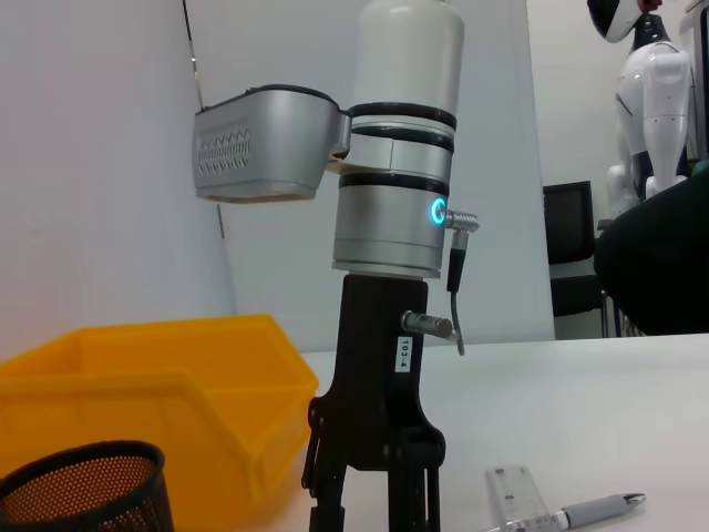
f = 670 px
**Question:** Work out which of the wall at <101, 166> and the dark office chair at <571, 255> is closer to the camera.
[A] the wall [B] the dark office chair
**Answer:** A

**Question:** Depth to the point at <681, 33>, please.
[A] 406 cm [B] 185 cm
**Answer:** B

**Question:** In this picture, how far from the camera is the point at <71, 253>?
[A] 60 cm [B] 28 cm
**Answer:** A

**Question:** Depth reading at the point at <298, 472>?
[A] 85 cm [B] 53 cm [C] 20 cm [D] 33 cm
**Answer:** B

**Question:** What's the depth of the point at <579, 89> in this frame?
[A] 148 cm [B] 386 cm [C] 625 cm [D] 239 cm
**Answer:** D

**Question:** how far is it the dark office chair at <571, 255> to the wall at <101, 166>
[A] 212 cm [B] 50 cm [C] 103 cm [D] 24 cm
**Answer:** A

